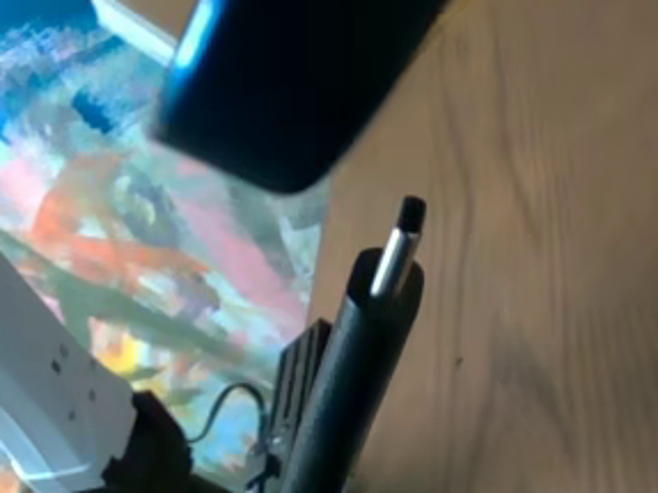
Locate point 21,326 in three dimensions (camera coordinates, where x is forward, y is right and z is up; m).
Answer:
(0.348, -0.149, -0.039)

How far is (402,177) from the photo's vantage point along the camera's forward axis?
69.5cm

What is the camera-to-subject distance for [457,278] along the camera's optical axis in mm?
511

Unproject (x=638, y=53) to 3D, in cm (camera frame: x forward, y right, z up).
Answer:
(47.5, 18.8, 11.7)

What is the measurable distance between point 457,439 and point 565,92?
253 millimetres

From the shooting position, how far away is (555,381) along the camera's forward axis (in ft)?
1.237

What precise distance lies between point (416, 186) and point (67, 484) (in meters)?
0.392

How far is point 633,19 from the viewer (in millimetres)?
502

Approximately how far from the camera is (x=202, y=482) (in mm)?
460

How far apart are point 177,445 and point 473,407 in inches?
6.90

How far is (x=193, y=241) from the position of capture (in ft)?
3.600

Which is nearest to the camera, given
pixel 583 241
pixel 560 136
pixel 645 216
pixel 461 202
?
pixel 645 216

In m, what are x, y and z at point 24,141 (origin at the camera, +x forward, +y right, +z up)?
(1.001, -0.421, 0.145)

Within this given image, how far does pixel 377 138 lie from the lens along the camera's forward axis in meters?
0.814

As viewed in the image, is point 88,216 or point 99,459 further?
point 88,216

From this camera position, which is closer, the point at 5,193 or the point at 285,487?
the point at 285,487

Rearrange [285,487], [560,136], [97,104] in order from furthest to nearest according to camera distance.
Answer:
[97,104]
[560,136]
[285,487]

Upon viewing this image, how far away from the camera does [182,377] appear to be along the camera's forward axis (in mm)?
1287

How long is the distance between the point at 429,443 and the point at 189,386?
0.927m

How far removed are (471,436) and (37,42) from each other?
759 mm

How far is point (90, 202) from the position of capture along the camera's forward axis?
1061 mm

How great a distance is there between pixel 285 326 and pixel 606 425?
88.0 cm

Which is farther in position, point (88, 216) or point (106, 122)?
point (88, 216)
